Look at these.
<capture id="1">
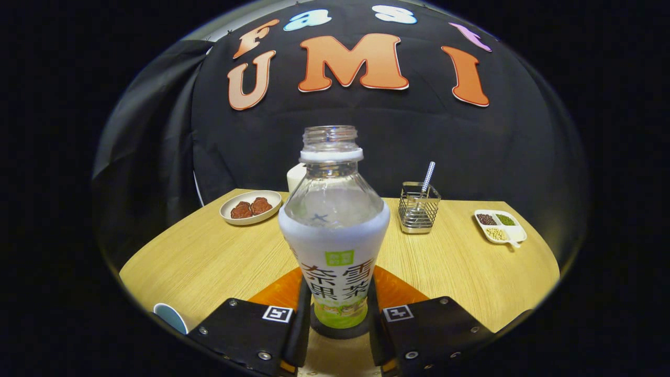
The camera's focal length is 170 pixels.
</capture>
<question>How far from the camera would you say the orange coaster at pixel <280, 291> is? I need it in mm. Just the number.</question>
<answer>95</answer>
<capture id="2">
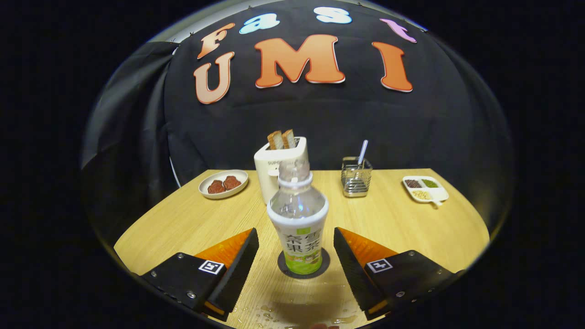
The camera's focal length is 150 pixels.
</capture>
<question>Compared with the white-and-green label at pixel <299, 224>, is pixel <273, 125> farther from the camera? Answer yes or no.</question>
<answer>Yes.</answer>
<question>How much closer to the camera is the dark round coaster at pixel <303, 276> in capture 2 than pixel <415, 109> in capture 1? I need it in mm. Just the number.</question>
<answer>233</answer>
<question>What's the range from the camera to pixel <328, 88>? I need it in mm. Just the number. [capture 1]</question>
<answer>440</answer>
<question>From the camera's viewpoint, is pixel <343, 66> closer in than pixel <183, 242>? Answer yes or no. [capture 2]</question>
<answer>No.</answer>
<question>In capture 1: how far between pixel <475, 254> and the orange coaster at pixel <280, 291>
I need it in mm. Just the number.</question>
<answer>364</answer>
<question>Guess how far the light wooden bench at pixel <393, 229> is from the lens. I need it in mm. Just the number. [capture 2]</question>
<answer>260</answer>
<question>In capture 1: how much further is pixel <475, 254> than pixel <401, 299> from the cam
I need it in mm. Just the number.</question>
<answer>168</answer>
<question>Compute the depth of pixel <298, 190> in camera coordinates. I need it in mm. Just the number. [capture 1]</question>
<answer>83</answer>
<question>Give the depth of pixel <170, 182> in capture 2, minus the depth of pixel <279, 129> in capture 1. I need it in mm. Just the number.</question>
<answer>254</answer>
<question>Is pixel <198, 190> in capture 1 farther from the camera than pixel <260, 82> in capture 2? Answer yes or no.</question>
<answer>Yes.</answer>
